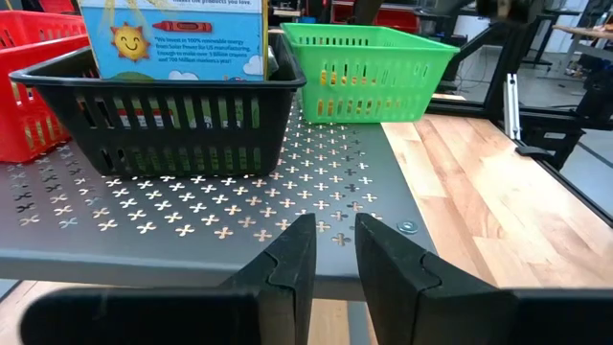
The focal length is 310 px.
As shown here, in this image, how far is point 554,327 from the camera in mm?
35

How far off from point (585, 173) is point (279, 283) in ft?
9.96

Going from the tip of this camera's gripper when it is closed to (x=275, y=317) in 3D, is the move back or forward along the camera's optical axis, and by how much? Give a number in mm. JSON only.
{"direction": "back", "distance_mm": 66}

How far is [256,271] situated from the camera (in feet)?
0.21

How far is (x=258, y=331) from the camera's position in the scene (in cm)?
3.5

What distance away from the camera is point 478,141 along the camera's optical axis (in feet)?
2.02

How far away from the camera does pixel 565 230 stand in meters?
0.39

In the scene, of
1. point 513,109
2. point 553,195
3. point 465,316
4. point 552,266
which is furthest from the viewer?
point 513,109

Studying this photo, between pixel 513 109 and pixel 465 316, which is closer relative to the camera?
pixel 465 316

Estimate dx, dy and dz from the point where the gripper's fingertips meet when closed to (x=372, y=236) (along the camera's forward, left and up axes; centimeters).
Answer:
(-2.4, -0.7, 0.2)

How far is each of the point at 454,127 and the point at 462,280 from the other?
0.68m

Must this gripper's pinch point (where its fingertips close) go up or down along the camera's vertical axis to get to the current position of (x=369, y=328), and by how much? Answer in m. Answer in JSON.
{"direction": "down", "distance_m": 0.111}

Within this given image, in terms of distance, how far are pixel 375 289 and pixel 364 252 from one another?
0.01 m

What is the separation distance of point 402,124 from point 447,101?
193 millimetres

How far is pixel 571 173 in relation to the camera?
2275mm

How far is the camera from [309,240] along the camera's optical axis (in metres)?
0.08

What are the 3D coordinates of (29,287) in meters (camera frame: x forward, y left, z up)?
(0.280, 0.255, -0.102)

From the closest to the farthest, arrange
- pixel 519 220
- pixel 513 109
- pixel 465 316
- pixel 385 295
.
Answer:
pixel 465 316 < pixel 385 295 < pixel 519 220 < pixel 513 109

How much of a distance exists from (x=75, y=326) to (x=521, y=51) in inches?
32.59

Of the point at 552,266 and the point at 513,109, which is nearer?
the point at 552,266

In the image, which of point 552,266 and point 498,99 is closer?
point 552,266

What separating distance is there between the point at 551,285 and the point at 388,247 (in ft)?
1.12

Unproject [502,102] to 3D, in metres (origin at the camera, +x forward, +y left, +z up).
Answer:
(0.695, -0.436, 0.165)

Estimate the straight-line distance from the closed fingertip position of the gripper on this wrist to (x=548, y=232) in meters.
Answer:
0.40

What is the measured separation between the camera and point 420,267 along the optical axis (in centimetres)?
6.7

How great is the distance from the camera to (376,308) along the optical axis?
8.3 centimetres

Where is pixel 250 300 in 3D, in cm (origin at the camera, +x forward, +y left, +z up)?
(3.5, 0.7, -1.4)
